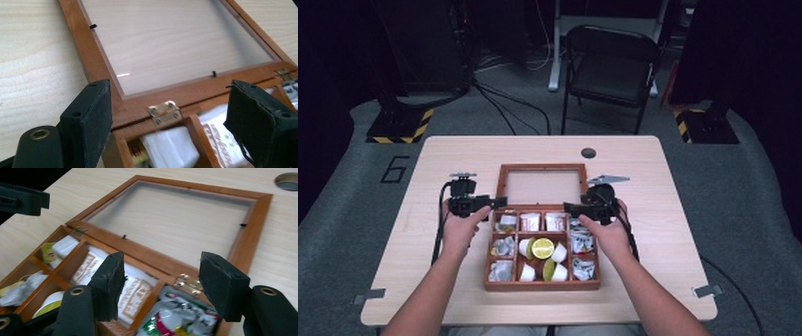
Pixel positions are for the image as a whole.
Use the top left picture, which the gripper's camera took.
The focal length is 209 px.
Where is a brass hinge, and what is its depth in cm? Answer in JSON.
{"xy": [164, 112], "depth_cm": 15.7}
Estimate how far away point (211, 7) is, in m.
0.337
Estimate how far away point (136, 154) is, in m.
0.149
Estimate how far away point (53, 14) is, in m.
0.213
